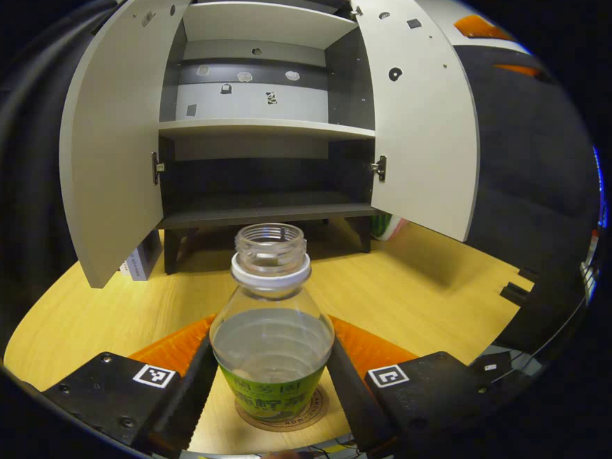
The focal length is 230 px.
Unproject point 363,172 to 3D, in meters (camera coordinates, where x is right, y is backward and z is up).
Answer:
(0.140, -0.505, 0.151)

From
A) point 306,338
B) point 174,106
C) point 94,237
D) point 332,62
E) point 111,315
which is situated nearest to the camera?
point 306,338

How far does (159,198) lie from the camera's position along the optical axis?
12.47 inches

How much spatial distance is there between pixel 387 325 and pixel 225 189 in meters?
0.532

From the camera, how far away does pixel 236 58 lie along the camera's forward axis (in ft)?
1.525

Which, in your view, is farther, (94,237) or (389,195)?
(389,195)

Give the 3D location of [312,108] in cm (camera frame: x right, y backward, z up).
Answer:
(3.7, -61.7, 43.6)

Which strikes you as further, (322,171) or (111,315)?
(322,171)

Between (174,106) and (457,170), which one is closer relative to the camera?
(457,170)

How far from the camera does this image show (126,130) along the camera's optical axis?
0.166 metres

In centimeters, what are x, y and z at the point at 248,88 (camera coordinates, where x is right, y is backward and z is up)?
(-15.1, -52.0, 47.2)

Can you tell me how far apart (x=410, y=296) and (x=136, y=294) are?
20.20 inches

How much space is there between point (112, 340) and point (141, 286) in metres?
0.155

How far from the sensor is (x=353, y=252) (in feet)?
1.797

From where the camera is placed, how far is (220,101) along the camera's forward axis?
503mm

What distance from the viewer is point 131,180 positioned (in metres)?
0.199

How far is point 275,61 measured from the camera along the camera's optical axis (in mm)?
514

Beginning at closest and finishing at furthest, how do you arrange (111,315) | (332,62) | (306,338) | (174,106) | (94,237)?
1. (306,338)
2. (94,237)
3. (111,315)
4. (174,106)
5. (332,62)

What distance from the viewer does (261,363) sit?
0.292ft

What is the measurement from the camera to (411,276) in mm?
455

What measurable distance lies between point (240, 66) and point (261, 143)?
1.002 feet

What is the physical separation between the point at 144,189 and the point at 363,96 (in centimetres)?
53.3

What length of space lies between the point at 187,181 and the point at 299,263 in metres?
0.552
